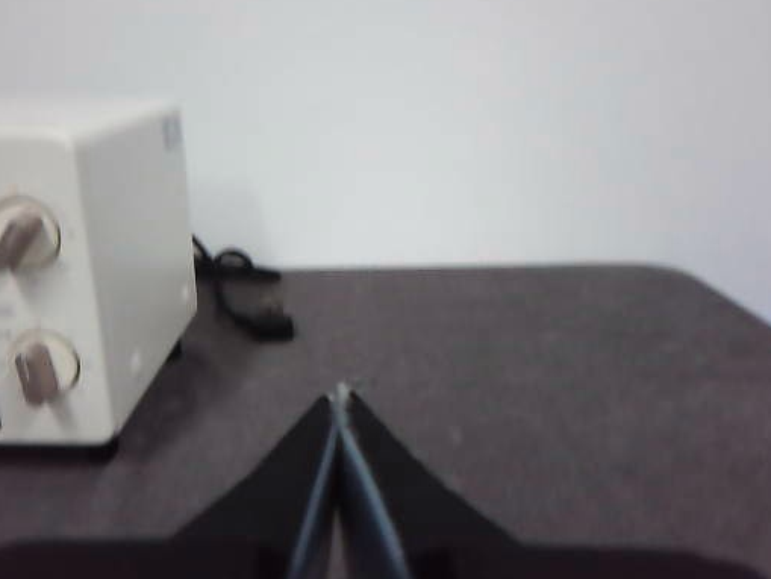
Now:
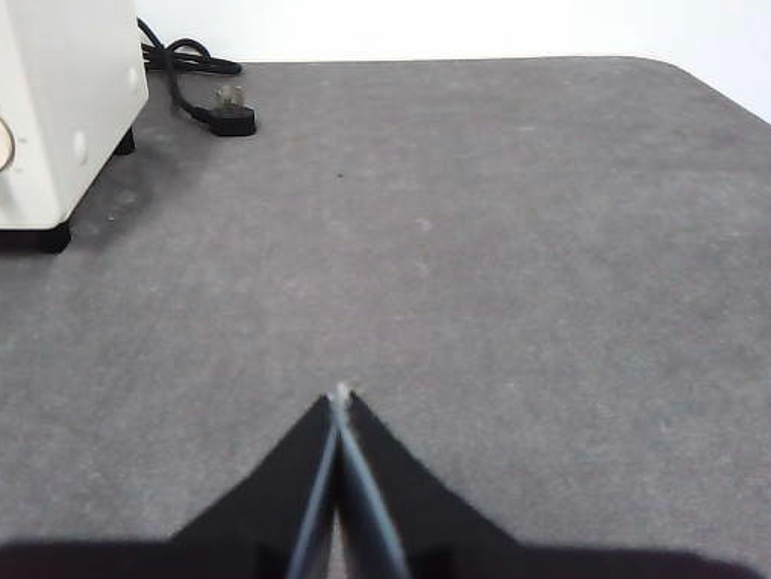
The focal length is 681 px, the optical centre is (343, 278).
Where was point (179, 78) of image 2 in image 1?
[224, 285]
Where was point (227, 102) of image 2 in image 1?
[268, 310]
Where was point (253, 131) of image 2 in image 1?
[291, 336]
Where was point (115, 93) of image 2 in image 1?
[170, 310]
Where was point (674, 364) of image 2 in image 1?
out of view
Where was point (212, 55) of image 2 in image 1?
[255, 263]
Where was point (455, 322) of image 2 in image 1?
hidden
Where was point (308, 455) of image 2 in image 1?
on the gripper
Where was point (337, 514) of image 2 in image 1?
on the gripper
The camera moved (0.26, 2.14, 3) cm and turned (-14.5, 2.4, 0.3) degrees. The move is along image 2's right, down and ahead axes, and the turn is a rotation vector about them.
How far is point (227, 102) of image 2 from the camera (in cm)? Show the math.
Match in image 1: (268, 310)
Lens distortion: small
With the camera's turn undone = (268, 310) rotated by (14.5, -2.4, -0.3) degrees = (237, 136)
Disparity in y = 136 - 102 = 34 px
Pixels from centre = 136 - 278 = -142 px
Depth = (focal length * move down - pixels from centre * move ahead) / disparity = (681 * 2.14 - (-142) * 3) / 34 = (1457.34 - (-426)) / 34 = 1883.34 / 34 = 55.4 cm
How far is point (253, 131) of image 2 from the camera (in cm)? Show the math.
Match in image 1: (291, 336)
Lens distortion: small
With the camera's turn undone = (291, 336) rotated by (14.5, -2.4, -0.3) degrees = (261, 163)
Disparity in y = 163 - 131 = 32 px
Pixels from centre = 163 - 278 = -115 px
Depth = (focal length * move down - pixels from centre * move ahead) / disparity = (681 * 2.14 - (-115) * 3) / 32 = (1457.34 - (-345)) / 32 = 1802.34 / 32 = 56.3 cm
